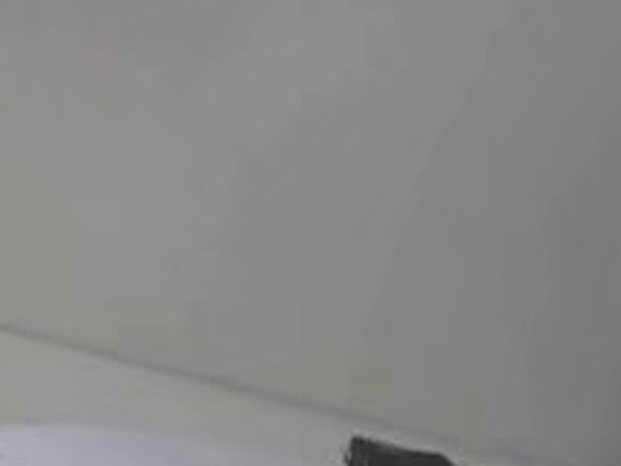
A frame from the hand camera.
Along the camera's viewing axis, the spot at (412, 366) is 60.0 centimeters out.
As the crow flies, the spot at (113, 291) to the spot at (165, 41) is 16.0 centimeters.
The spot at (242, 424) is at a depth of 55.3 centimeters.
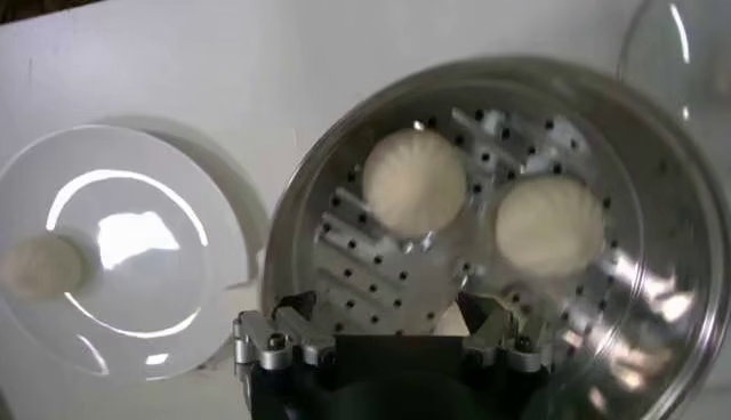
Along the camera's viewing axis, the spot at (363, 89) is 41.7 centimeters out.
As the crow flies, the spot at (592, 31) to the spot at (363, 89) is 25.6 centimeters.
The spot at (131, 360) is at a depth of 48.2 centimeters.
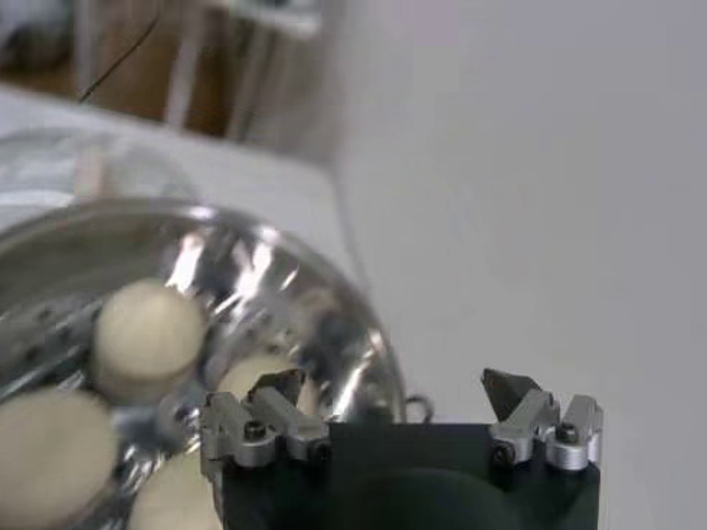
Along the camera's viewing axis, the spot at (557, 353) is 40.8 centimeters out.
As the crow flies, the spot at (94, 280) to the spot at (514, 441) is 35.9 centimeters.
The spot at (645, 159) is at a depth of 35.9 centimeters.
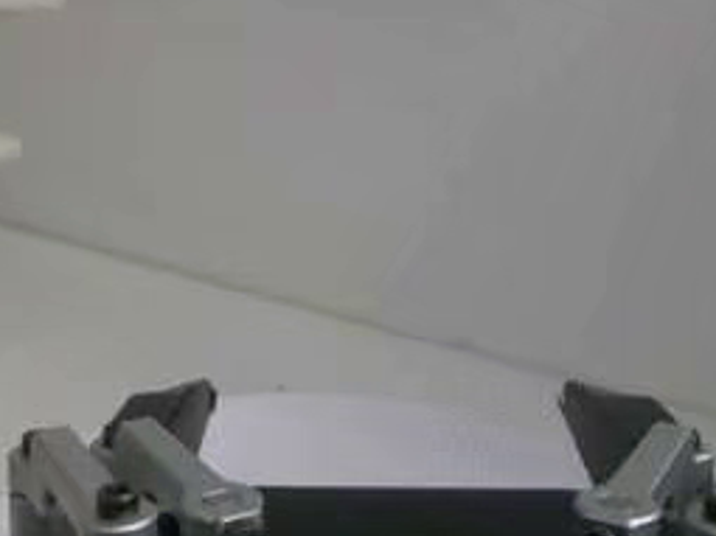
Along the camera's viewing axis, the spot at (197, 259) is 62.0 centimeters out.
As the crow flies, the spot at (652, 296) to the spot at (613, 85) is 13.2 centimeters.
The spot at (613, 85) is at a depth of 53.8 centimeters.
